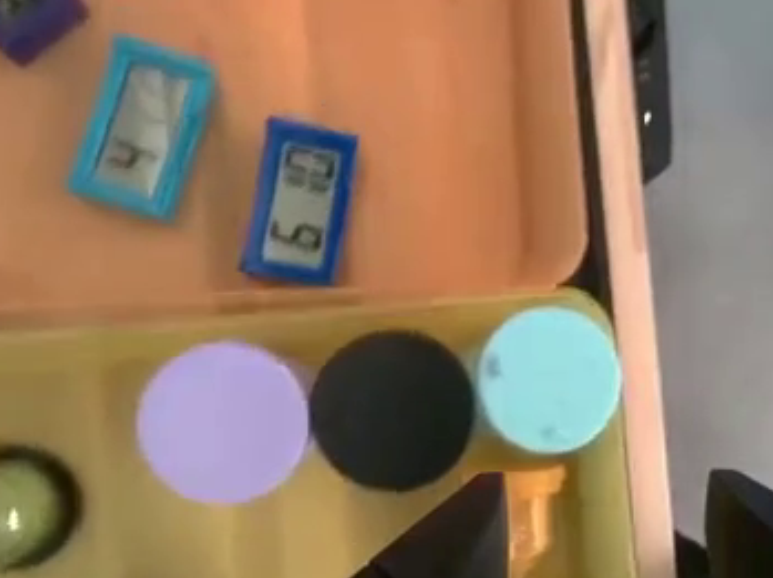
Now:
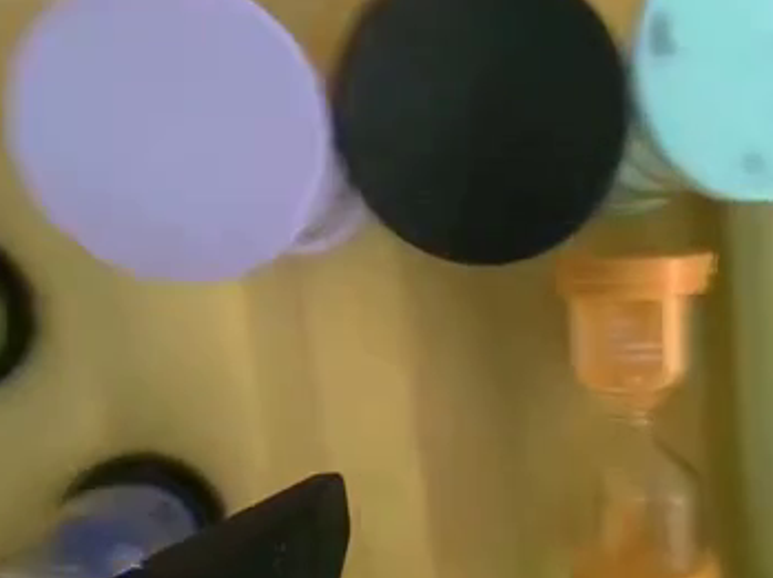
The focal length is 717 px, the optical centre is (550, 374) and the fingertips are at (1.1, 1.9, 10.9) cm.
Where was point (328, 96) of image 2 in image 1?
[309, 403]
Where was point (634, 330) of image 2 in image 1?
[515, 518]
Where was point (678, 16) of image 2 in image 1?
[502, 357]
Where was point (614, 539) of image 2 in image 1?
out of view
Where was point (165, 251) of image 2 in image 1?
[215, 489]
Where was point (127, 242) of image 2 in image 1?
[194, 484]
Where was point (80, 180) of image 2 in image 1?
[173, 452]
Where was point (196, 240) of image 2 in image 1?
[232, 482]
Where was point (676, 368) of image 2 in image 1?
[540, 545]
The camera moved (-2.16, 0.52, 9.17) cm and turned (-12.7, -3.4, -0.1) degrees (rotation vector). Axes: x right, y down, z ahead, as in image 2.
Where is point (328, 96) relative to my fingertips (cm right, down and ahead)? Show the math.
Match in image 1: (309, 403)
Lens distortion: small
Corrected for the turn = (309, 403) rotated by (12.7, 3.4, 0.1) degrees = (352, 243)
Parallax in y = 243 − 96 = 147 px
Pixels from centre = 243 − 374 = -131 px
Depth = (focal length × move down − pixels from centre × move ahead) ÷ parallax = (717 × 0.52 − (-131) × 9.17) ÷ 147 = (372.84 − (-1201.27)) ÷ 147 = 1574.11 ÷ 147 = 10.7 cm
Right of the camera = (x − centre x) × depth ÷ focal length = (328 − 550) × 10.7 ÷ 717 = -3.3 cm
Down from the camera = (y − centre y) × depth ÷ focal length = (96 − 374) × 10.7 ÷ 717 = -4.1 cm
From the fingertips = (right, down, depth) − fingertips = (-3.3, -4.1, 10.7) − (1.1, 1.9, 10.9) = (-4.4, -6.0, -0.2) cm
Between the fingers? no
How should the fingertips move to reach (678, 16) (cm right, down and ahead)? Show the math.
Match in image 1: (502, 357)
Lens distortion: small
Corrected for the turn = (502, 357) rotated by (12.7, 3.4, 0.1) degrees = (544, 195)
Parallax in y = 195 − 16 = 179 px
Pixels from centre = 195 − 374 = -179 px
Depth = (focal length × move down − pixels from centre × move ahead) ÷ parallax = (717 × 0.52 − (-179) × 9.17) ÷ 179 = (372.84 − (-1641.43)) ÷ 179 = 2014.27 ÷ 179 = 11.3 cm
Right of the camera = (x − centre x) × depth ÷ focal length = (678 − 550) × 11.3 ÷ 717 = 2.0 cm
Down from the camera = (y − centre y) × depth ÷ focal length = (16 − 374) × 11.3 ÷ 717 = -5.6 cm
From the fingertips = (right, down, depth) − fingertips = (2.0, -5.6, 11.3) − (1.1, 1.9, 10.9) = (0.9, -7.5, 0.4) cm
Between the fingers? no
